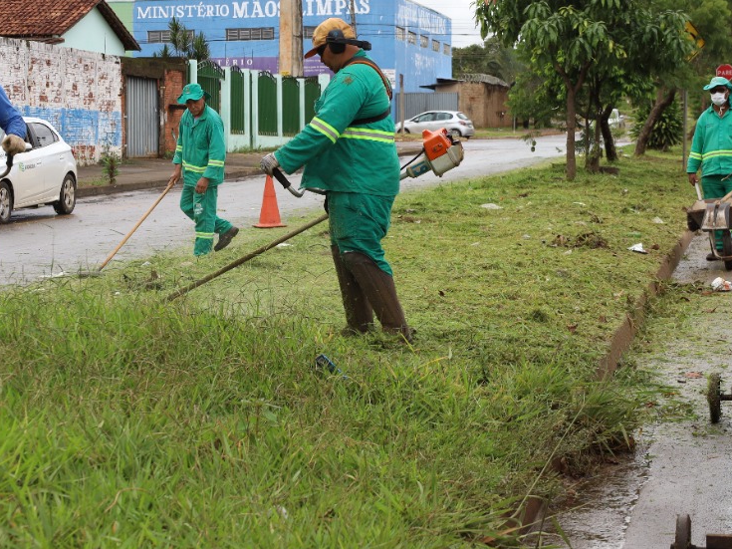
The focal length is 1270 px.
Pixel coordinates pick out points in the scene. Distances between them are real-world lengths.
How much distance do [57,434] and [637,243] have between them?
32.3 feet

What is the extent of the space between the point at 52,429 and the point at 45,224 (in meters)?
13.1

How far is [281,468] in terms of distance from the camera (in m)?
4.50

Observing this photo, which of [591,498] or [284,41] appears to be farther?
[284,41]

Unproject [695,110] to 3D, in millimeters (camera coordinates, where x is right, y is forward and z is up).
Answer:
(9485, 36501, 4730)

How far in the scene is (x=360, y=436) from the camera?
507cm

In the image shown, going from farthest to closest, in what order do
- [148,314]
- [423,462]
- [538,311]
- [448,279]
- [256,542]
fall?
1. [448,279]
2. [538,311]
3. [148,314]
4. [423,462]
5. [256,542]

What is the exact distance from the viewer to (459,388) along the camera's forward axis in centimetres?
575

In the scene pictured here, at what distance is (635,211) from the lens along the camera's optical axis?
16900mm

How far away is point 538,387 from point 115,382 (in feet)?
6.81

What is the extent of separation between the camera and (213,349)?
19.2ft

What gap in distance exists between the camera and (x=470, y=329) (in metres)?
7.62

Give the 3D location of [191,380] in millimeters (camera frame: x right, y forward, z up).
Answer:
(-728, 5320, -441)

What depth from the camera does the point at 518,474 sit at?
4887 millimetres

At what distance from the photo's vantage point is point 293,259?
11.3m

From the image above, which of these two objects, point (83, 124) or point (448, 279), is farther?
point (83, 124)

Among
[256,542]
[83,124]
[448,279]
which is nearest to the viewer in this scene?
[256,542]

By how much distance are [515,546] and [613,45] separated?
54.6 ft

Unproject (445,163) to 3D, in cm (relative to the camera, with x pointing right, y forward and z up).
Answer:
(48, 760, 66)

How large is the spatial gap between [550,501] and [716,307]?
5.58 metres

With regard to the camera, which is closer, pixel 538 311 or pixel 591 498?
pixel 591 498

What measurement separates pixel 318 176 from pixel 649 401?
7.24 ft

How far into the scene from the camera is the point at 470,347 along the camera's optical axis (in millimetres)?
7045
